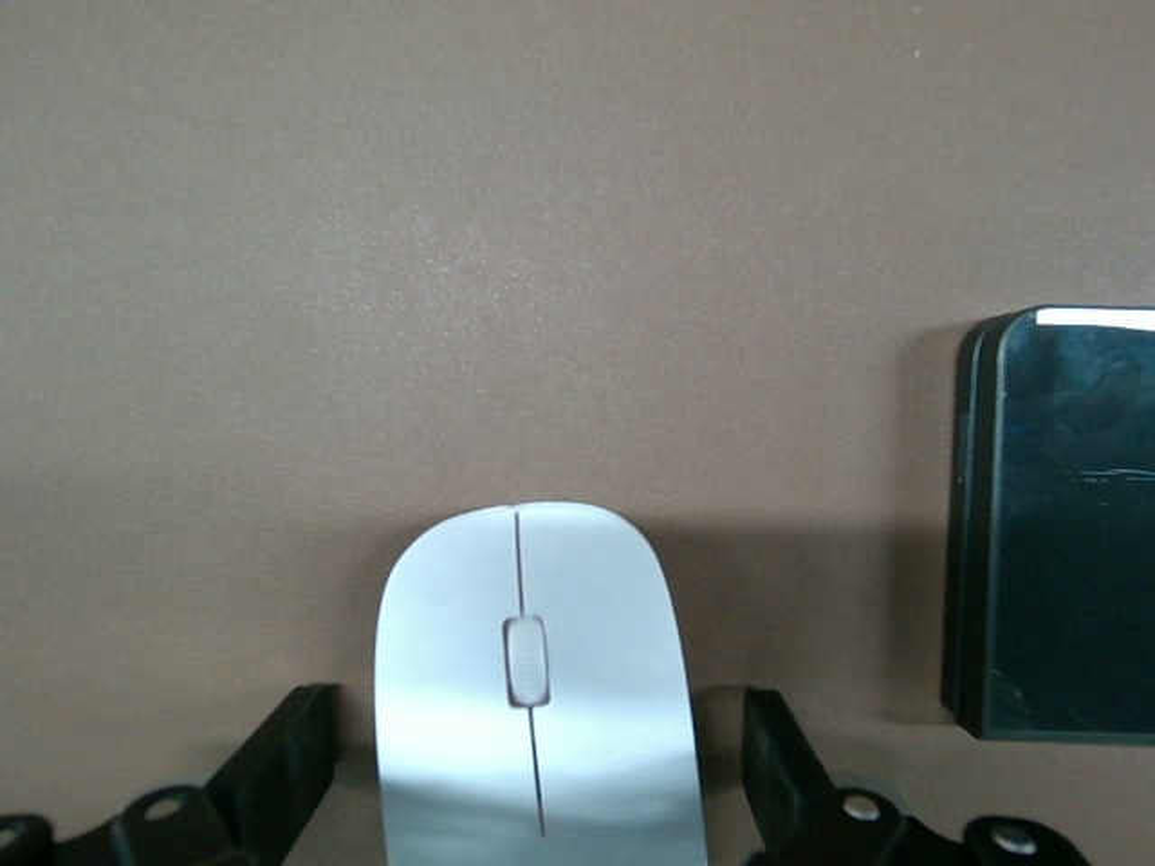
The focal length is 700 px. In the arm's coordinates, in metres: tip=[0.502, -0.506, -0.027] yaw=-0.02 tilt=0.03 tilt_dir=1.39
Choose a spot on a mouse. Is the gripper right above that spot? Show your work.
Mouse: pixel (536, 697)
Going straight down, the gripper lands at: (539, 705)
Offset right in the image ≈ 0.002 m
Offset up in the image ≈ 0.017 m
Image right, in the arm's axes = (cos(yaw), sin(yaw)) = (cos(-0.02), sin(-0.02)) = (1.000, -0.020)
Image up, in the arm's axes = (-sin(yaw), cos(yaw)) = (0.020, 1.000)
Move = offset right × image right + offset up × image up = 0.002 × (1.000, -0.020) + 0.017 × (0.020, 1.000) = (0.002, 0.017) m
New position = tip + move = (0.502, -0.506) + (0.002, 0.017) = (0.504, -0.489) m
Distance to move = √(0.002² + 0.017²) = 0.017 m
Lined up (within 0.02 m)? 0.017 < 0.02, so yes
